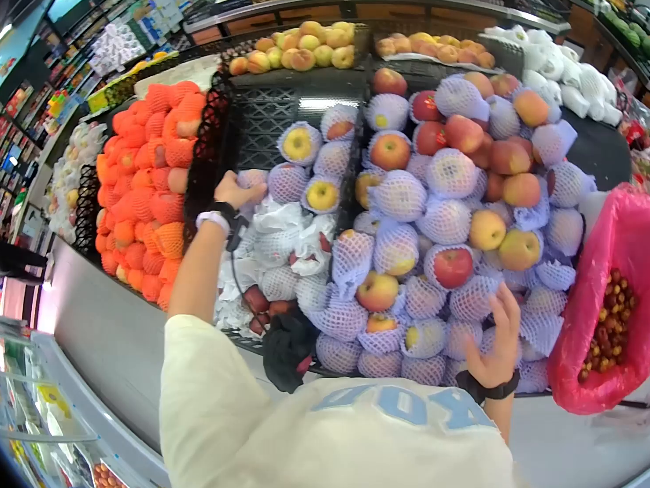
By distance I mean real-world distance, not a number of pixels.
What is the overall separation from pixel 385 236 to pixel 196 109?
1.654ft

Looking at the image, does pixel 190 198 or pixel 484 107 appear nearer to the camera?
pixel 484 107

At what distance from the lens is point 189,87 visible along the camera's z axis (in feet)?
1.777

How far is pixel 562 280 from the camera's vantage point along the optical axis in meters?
0.315

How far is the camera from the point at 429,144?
0.453 meters

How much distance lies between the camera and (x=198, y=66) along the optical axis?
93.6 cm

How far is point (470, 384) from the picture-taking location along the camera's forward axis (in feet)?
1.051

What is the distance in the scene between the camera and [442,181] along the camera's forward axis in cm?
38.6

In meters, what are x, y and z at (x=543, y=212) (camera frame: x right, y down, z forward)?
(0.380, -0.048, 0.355)

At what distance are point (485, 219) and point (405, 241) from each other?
143 millimetres

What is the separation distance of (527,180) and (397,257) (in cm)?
26.0

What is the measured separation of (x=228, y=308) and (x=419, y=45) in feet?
3.115

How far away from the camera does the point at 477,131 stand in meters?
0.358

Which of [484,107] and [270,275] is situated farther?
[270,275]

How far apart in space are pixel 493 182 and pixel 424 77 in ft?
0.973

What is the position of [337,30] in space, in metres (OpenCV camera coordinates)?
(0.021, -0.582, 0.573)

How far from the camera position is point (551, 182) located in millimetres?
341

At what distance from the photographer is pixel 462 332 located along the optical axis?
40.8 centimetres

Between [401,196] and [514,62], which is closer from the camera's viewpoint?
[401,196]

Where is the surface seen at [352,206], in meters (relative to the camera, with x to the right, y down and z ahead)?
(0.051, -0.070, 0.502)

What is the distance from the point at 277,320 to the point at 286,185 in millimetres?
270
